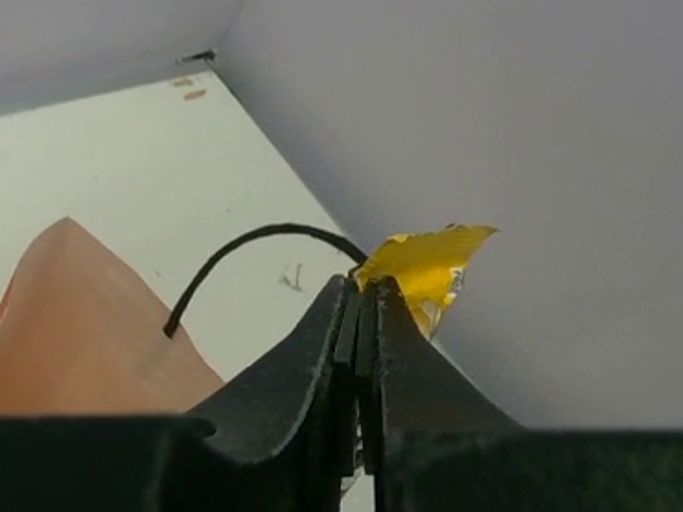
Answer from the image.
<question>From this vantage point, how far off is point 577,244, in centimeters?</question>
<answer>65.9 centimeters from the camera.</answer>
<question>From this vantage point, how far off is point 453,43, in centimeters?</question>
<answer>66.4 centimeters from the camera.</answer>
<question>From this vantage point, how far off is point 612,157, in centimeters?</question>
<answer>60.9 centimeters from the camera.</answer>
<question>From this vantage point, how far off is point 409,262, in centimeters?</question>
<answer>15.2 centimeters from the camera.</answer>
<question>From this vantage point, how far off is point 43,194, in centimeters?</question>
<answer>62.0 centimeters from the camera.</answer>
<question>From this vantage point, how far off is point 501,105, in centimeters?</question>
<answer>65.6 centimeters from the camera.</answer>
